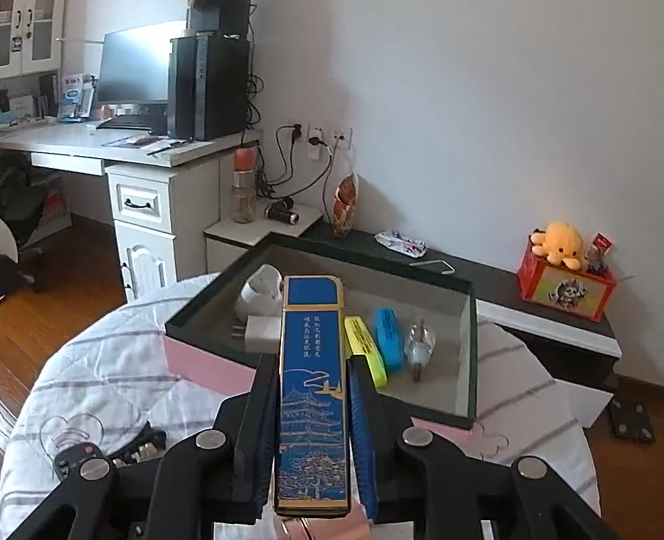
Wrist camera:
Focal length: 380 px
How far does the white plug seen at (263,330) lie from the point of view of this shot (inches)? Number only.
14.7
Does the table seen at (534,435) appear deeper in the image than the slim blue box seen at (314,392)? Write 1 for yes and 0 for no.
1
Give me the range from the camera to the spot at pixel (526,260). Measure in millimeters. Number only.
1228
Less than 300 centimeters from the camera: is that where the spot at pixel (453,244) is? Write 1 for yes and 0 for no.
1
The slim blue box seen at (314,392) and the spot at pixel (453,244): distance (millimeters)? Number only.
1357
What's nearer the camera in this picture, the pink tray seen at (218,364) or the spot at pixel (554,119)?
pink tray seen at (218,364)
